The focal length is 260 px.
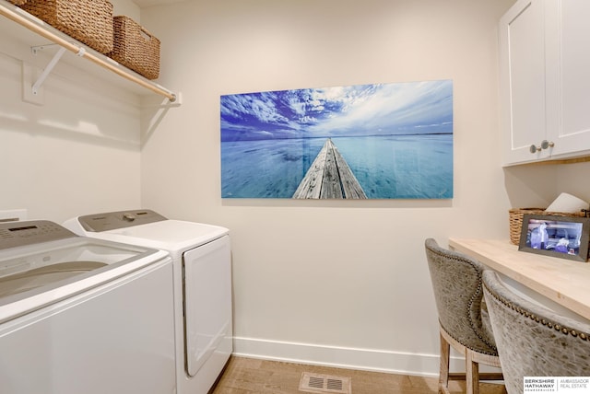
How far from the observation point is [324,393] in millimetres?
1561

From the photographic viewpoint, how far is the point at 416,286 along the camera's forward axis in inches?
68.2

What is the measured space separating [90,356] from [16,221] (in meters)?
0.96

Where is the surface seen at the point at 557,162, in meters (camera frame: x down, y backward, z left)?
(-0.21, -1.55, -1.57)

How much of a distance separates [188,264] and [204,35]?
5.58 ft

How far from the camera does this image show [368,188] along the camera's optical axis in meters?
1.74

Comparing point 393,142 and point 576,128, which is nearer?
point 576,128

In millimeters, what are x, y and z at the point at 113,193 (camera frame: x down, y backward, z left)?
(-23, -1835, 1287)

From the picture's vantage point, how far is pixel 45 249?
1.11 meters

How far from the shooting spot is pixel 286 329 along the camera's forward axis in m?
1.88

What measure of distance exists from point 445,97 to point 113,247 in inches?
80.9

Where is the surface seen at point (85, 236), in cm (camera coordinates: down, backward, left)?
(20, -134, 108)

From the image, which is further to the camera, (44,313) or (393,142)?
(393,142)

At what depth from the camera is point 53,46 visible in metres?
1.33

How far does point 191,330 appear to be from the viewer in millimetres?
1321

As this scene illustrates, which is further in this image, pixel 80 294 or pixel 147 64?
pixel 147 64

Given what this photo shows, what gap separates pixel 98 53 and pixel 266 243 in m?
1.50

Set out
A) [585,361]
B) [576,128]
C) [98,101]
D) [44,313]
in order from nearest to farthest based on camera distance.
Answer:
[585,361] < [44,313] < [576,128] < [98,101]

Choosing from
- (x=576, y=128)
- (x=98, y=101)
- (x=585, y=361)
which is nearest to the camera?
(x=585, y=361)

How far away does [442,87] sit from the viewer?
1650mm

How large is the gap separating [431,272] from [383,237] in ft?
1.72

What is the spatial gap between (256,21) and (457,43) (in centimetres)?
138

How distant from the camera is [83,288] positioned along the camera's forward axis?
2.58ft
